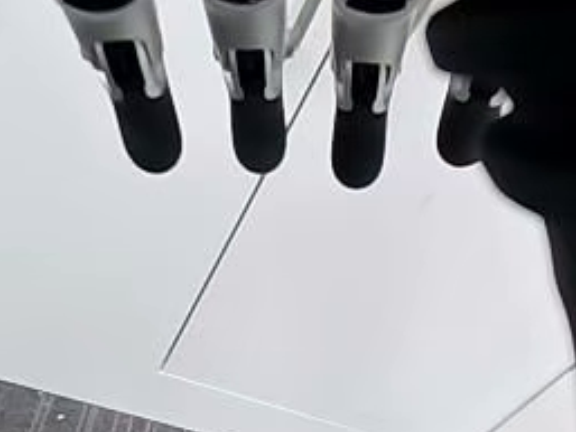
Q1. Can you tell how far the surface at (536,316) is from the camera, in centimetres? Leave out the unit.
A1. 64.8

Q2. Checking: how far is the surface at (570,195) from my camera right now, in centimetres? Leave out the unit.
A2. 5.3

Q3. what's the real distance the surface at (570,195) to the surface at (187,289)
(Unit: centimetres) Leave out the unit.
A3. 62.4

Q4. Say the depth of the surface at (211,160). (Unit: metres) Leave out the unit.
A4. 0.572

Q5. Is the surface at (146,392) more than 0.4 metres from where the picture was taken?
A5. yep

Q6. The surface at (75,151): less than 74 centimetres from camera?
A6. yep

